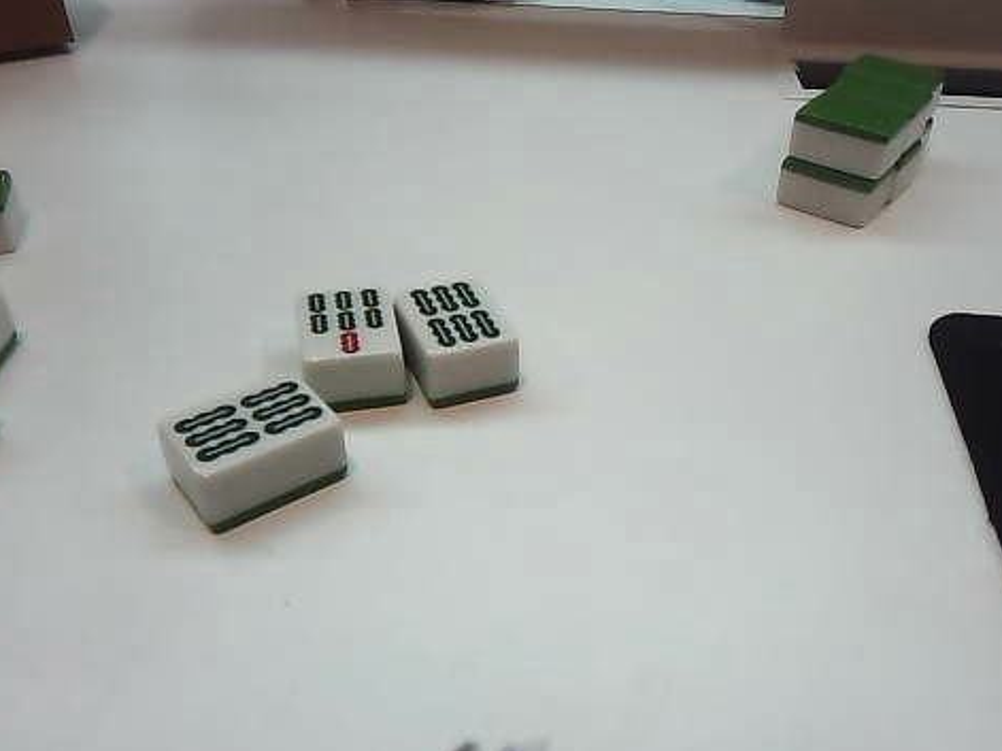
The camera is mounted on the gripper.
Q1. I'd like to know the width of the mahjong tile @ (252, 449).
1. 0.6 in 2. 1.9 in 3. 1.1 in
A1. 2

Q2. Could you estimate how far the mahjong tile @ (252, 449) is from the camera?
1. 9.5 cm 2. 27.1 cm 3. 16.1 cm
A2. 2

